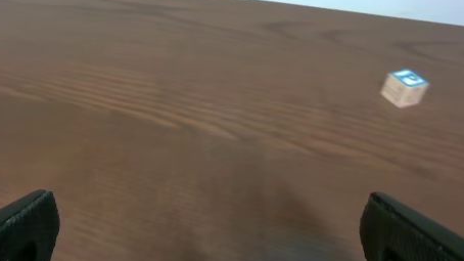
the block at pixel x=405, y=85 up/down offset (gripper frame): 0.080 m down
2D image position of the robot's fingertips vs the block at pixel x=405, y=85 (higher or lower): lower
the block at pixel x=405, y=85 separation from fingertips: 0.345 m
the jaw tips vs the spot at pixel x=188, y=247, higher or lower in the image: higher
